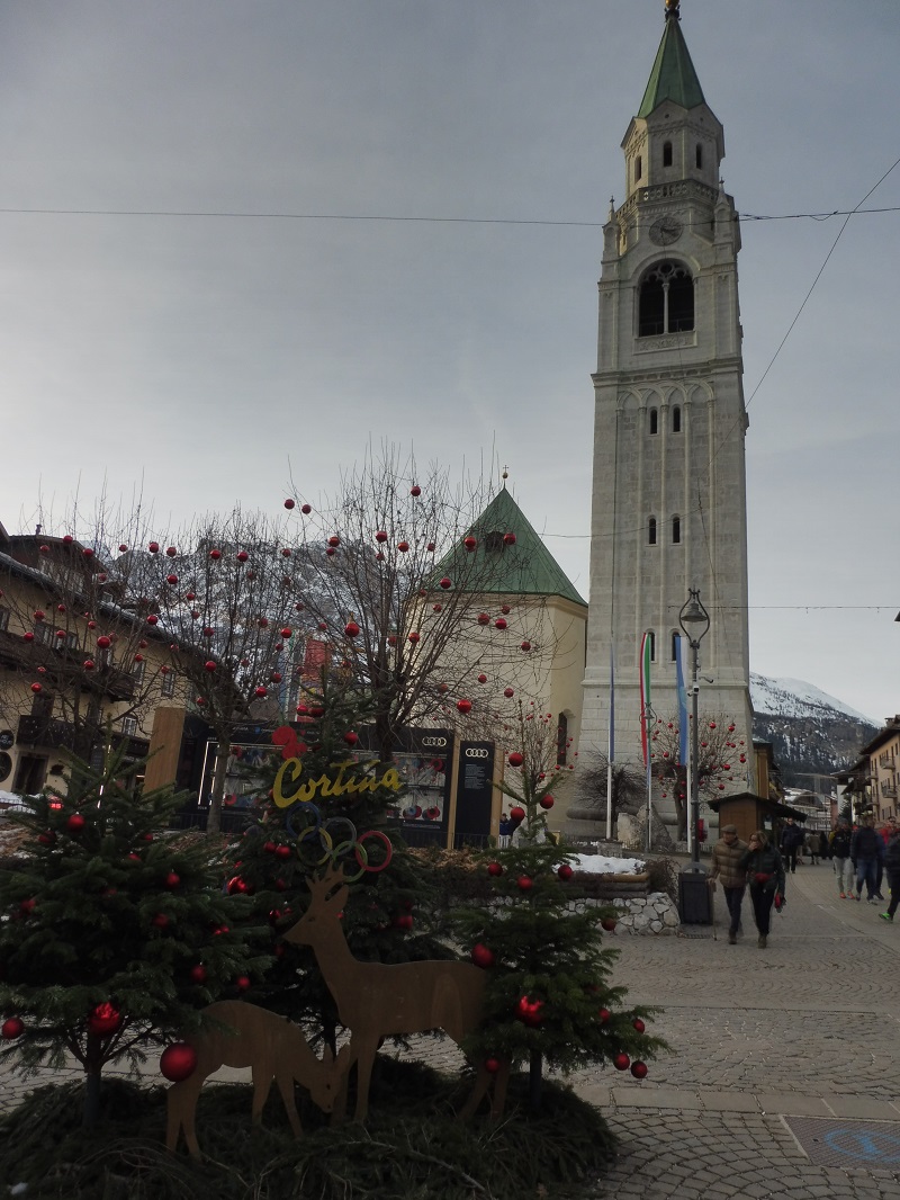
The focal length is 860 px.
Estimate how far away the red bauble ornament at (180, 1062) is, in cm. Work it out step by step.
Opposite edges: (177, 1042), (177, 1083)
True span ≈ 19.3 cm
Span in the image = 1083 - 1042 = 41 px
Depth = focal length · true span / span in the image = 860 · 19.3 / 41 = 404.8 cm
